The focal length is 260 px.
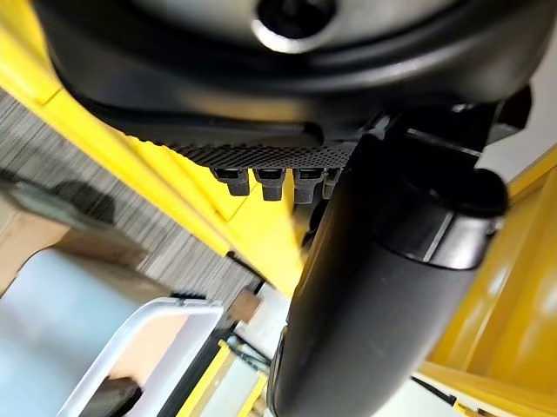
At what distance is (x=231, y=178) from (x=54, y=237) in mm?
662

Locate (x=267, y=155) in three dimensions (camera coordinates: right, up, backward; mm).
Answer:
(-8, 21, -83)

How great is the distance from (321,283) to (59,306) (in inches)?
24.38

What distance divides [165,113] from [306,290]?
0.05m

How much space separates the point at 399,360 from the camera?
6.1 cm

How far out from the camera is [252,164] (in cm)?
9.6

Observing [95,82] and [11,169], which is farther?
[11,169]

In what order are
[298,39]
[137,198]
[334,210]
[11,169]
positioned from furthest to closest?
[137,198], [11,169], [334,210], [298,39]

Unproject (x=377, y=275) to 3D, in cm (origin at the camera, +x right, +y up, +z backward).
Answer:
(1.7, -1.1, -5.4)

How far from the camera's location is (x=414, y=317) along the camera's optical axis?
5.5cm

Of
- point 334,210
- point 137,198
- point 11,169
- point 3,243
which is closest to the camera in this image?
point 334,210

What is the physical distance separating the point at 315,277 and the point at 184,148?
51mm

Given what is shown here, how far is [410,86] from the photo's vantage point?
0.142ft

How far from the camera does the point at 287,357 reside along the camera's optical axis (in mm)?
79

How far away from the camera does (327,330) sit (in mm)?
65

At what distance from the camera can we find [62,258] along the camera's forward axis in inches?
21.08

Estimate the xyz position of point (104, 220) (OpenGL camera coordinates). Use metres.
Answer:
(-0.626, 0.004, -0.878)

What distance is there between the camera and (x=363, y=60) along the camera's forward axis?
4.1 cm

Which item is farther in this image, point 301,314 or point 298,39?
point 301,314

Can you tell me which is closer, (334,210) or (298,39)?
(298,39)

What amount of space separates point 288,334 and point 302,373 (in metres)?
0.01

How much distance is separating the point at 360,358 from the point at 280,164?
0.06 meters

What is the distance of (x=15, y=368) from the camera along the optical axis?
45.9 centimetres
